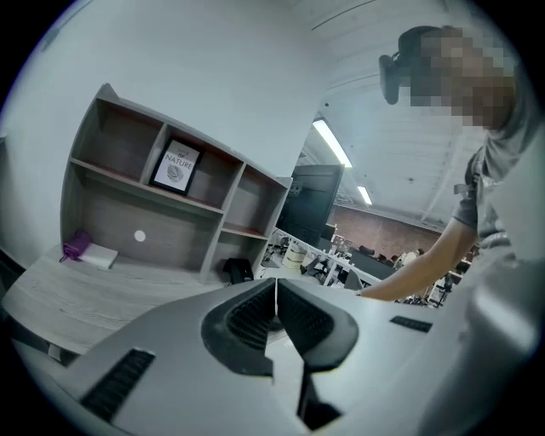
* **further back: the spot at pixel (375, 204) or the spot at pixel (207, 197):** the spot at pixel (375, 204)
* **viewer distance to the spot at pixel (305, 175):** 1182 mm
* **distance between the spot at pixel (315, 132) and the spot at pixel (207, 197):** 2462 mm
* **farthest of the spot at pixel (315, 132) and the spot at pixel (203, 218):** the spot at pixel (315, 132)
